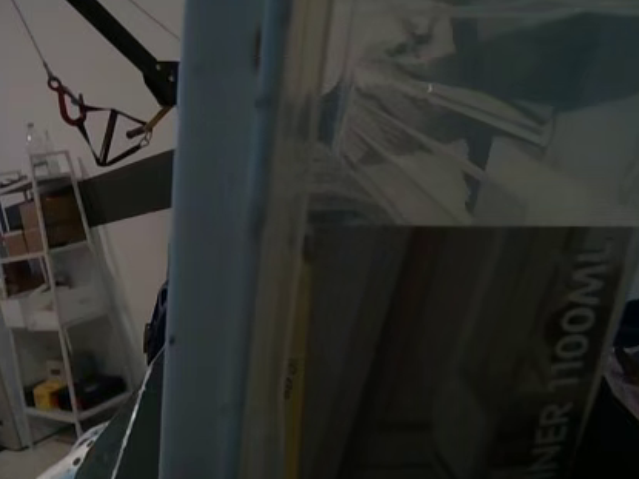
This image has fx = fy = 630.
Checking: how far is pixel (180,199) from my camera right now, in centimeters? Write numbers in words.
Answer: six centimetres
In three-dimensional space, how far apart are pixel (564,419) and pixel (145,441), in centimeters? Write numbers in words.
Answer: five centimetres
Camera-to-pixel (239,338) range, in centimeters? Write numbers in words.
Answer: six centimetres
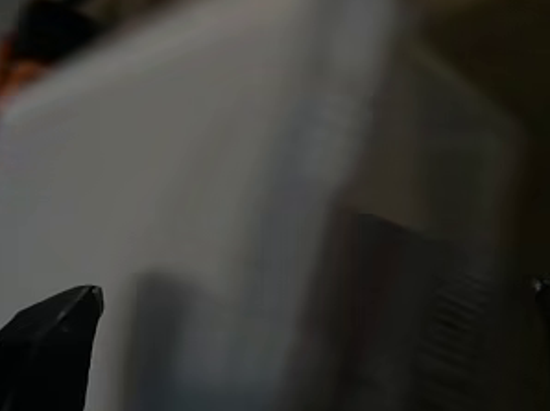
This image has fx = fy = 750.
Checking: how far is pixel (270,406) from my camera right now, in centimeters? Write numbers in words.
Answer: ten centimetres
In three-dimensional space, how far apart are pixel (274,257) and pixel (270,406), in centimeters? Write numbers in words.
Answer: two centimetres
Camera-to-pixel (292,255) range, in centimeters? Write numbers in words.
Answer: eleven centimetres
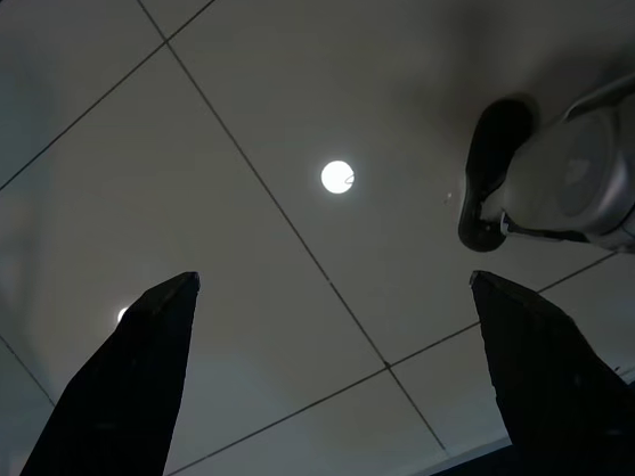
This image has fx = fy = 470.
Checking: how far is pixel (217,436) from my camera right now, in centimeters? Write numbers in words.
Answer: seventy-three centimetres
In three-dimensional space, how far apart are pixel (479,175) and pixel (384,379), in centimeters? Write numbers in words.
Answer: thirty-one centimetres
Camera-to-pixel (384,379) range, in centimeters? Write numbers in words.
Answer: sixty-seven centimetres
